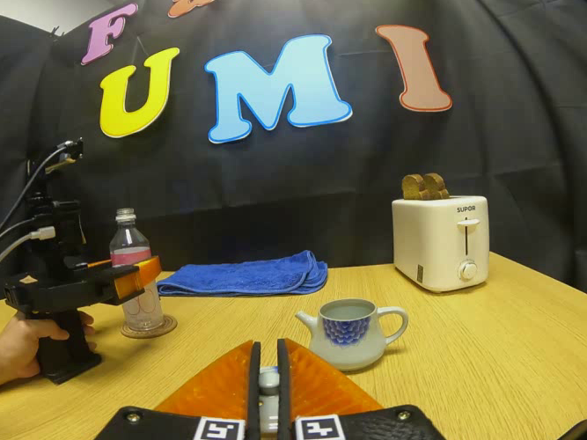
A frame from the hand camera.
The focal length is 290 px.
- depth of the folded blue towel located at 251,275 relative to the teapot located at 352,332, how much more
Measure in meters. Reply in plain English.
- by 0.332 m
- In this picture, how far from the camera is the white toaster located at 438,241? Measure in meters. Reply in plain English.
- The white toaster located at 438,241 sits about 0.395 m away.
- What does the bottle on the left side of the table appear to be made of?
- Clear plastic
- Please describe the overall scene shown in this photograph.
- Several household items, including a bottle, a folded towel, a small teapot and a toaster holding bread, are arranged on a light wooden table. Large colourful letters are displayed on a dark cloth backdrop behind them. A gripper with orange fingers is visible in the foreground, and a hand holds another device at the left.
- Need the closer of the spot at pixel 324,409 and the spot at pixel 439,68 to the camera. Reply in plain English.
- The spot at pixel 324,409 is the nearer one.
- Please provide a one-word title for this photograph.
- Tabletop
